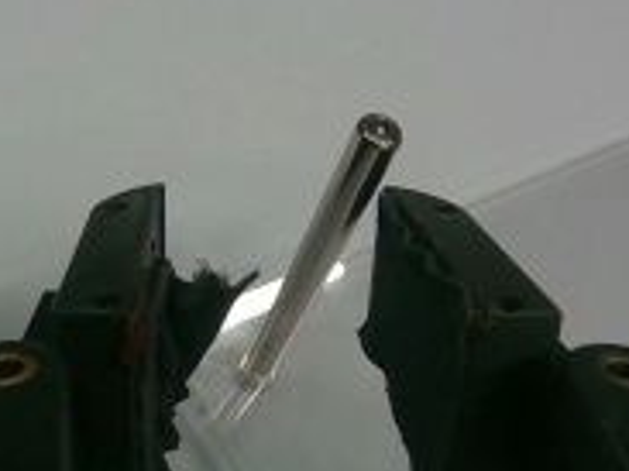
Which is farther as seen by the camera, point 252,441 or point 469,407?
point 252,441

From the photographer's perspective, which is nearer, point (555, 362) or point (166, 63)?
point (555, 362)

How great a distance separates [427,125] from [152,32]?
0.257 feet

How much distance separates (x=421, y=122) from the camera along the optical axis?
208 millimetres

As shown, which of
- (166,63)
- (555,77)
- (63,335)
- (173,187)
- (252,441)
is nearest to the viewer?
(63,335)

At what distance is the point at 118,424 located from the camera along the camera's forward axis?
76 mm

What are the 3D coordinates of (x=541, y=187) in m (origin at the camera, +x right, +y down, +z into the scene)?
(0.058, -0.013, 0.206)

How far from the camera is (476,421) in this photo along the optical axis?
0.081 meters

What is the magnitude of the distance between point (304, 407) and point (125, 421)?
74 mm

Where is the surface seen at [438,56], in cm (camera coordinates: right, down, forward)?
(3.6, -5.3, 22.8)

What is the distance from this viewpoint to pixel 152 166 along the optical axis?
170mm

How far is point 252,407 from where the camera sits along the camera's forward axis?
0.469ft

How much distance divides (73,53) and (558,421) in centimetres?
15.1

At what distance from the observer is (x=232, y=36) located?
0.206 m

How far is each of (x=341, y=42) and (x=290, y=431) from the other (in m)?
0.120

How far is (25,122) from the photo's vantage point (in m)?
0.166

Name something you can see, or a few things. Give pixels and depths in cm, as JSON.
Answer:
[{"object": "thin metal pin", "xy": [314, 266], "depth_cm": 10.8}]

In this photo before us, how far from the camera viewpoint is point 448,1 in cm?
24.7
